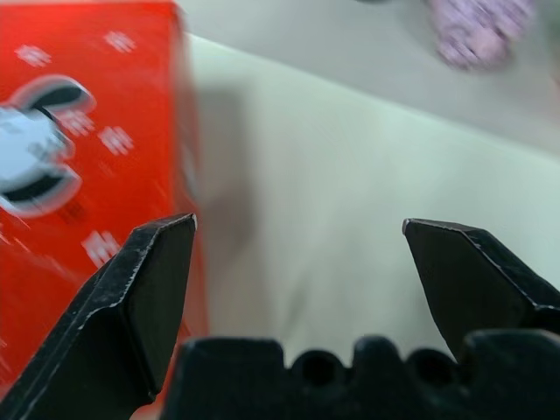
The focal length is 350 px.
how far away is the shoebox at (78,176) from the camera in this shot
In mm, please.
135
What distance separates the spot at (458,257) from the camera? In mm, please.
77
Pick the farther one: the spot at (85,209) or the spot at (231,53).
spot at (231,53)
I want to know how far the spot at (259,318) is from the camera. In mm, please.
176
